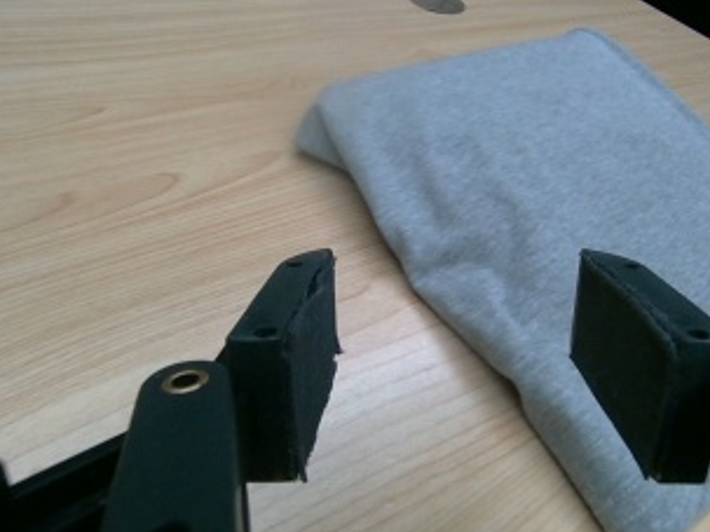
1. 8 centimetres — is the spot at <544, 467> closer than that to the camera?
no
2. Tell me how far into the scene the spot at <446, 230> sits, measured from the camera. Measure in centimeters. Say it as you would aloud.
twenty-one centimetres
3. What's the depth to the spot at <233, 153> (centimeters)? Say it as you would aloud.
twenty-six centimetres
